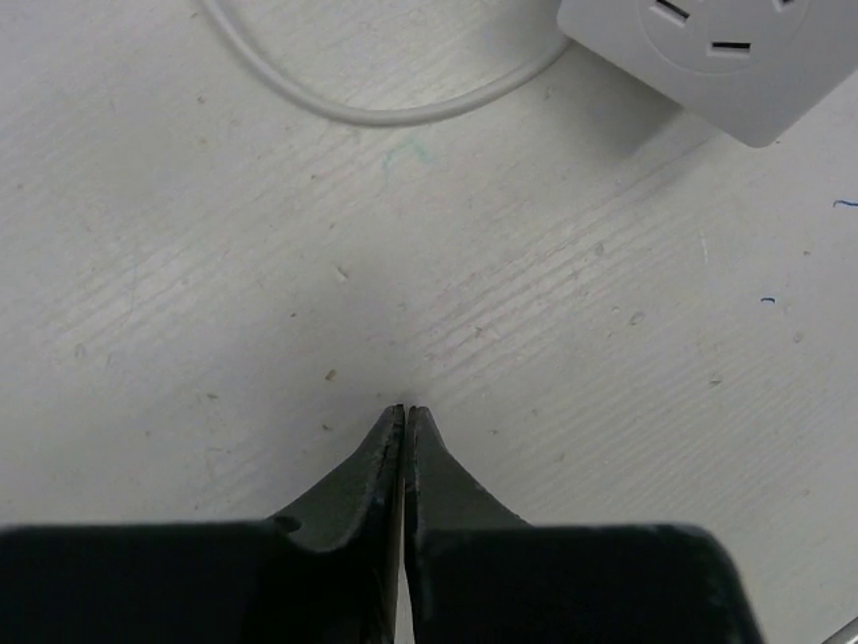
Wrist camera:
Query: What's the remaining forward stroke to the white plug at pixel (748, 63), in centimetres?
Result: 3.2
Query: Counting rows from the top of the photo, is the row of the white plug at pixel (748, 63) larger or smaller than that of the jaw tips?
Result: Smaller.
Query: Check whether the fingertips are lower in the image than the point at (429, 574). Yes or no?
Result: No.
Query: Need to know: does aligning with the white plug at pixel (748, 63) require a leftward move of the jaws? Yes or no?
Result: No.
